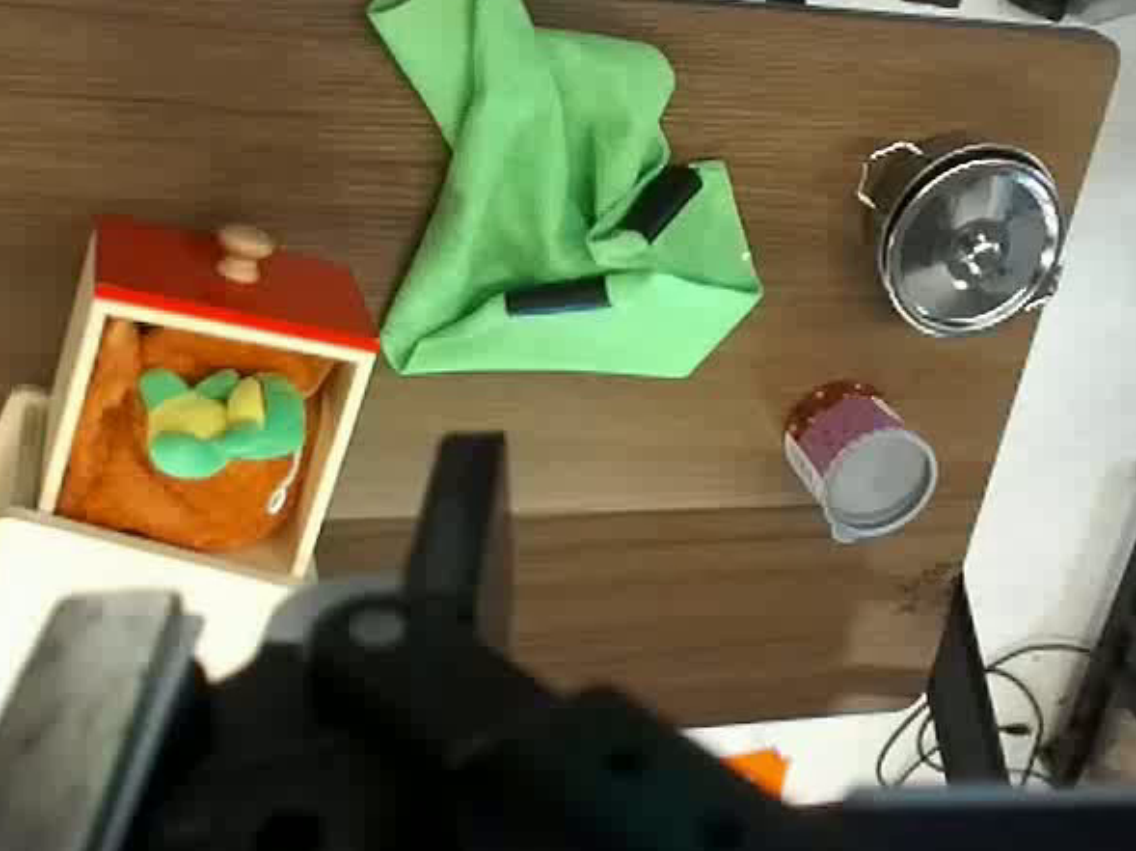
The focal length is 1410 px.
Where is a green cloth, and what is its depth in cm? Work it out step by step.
Position in the image: (542, 97)
Edges: (560, 31), (573, 372)
Size in pixels = sqrt((573 - 560)^2 + (372 - 31)^2) = 341 px
True size: about 16.7 cm
Depth = focal length * true size / size in pixels = 1410 * 16.7 / 341 = 69.1 cm
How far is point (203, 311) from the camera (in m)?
0.564
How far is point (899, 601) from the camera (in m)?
0.861
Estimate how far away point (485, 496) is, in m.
0.138
